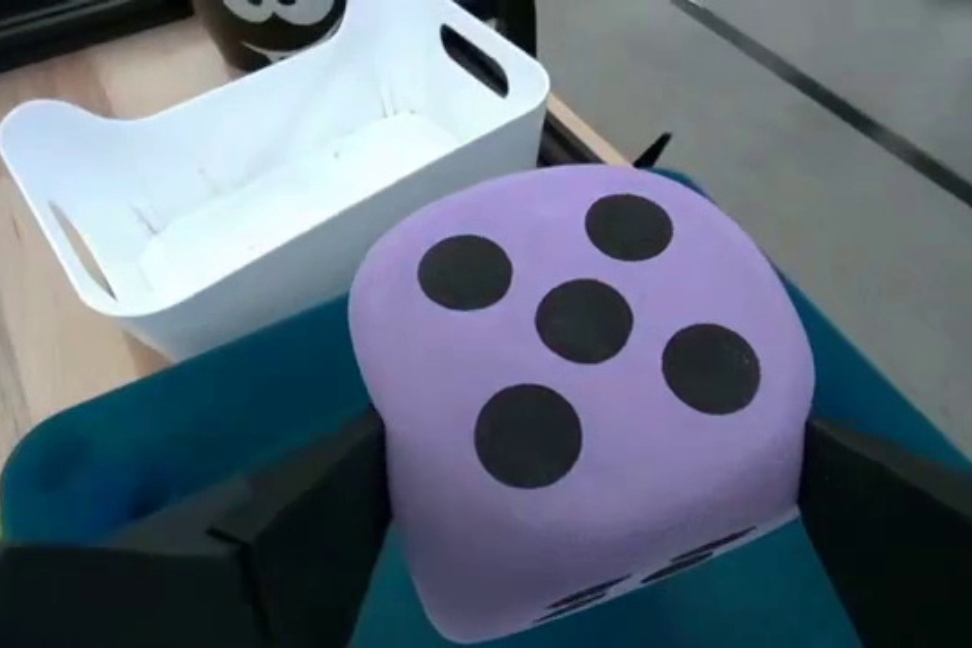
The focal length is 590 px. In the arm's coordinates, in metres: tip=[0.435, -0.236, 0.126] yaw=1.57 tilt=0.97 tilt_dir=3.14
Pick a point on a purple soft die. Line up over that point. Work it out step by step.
Purple soft die: pixel (585, 353)
Spot straight below the gripper: (597, 425)
Error right in the picture: about -0.003 m
Error up in the picture: about 0.003 m
Picture right, in the arm's axes = (cos(yaw), sin(yaw)) = (cos(1.57), sin(1.57)) = (0.001, 1.000)
Picture up, in the arm's axes = (-sin(yaw), cos(yaw)) = (-1.000, 0.001)
Move = error right * picture right + error up * picture up = -0.003 * (0.001, 1.000) + 0.003 * (-1.000, 0.001) = (-0.003, -0.003) m
Target = tip + move = (0.435, -0.236) + (-0.003, -0.003) = (0.432, -0.239) m
Length of the move = sqrt((-0.003)^2 + (-0.003)^2) = 0.004 m
Lined up to begin with (within 0.02 m)? 0.004 < 0.02, so yes
